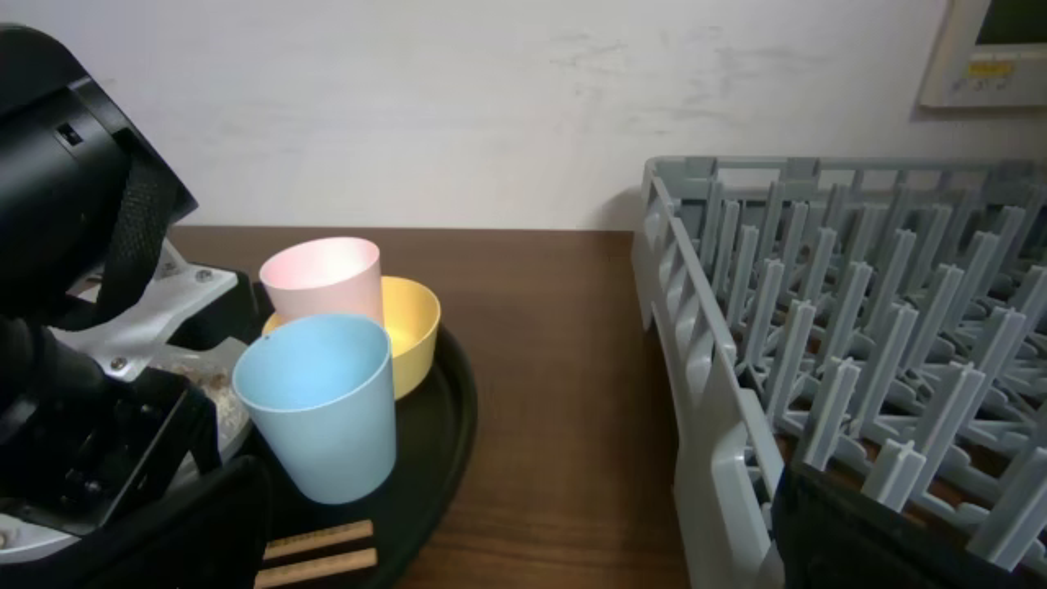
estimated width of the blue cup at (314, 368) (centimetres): 7
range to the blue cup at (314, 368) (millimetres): 303
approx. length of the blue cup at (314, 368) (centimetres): 10
